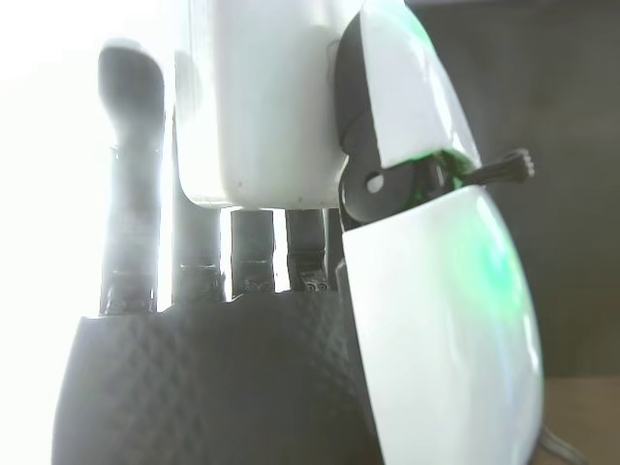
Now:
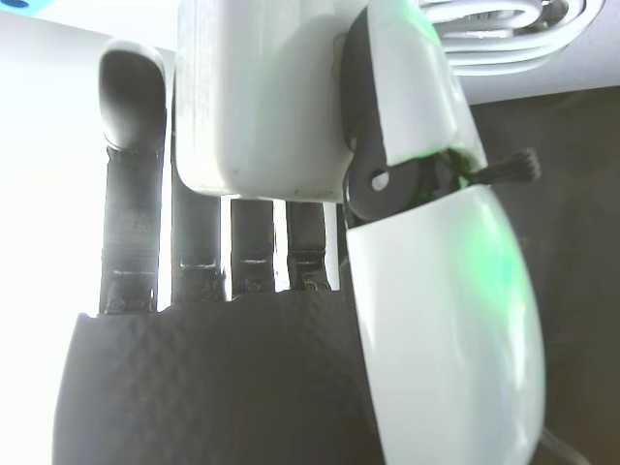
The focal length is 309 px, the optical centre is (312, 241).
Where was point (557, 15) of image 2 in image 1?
out of view
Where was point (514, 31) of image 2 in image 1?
out of view
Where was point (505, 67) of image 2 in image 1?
out of view
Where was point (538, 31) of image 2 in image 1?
out of view
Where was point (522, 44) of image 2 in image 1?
out of view
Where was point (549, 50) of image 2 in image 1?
out of view
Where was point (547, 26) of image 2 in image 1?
out of view
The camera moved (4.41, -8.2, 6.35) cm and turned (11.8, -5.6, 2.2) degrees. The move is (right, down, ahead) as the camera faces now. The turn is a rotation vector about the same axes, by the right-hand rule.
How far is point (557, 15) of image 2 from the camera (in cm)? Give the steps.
In image 1: out of view, so can't triangulate
Estimated depth ≈ 17.9 cm
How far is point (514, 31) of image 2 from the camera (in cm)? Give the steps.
In image 1: out of view, so can't triangulate
Estimated depth ≈ 19.2 cm
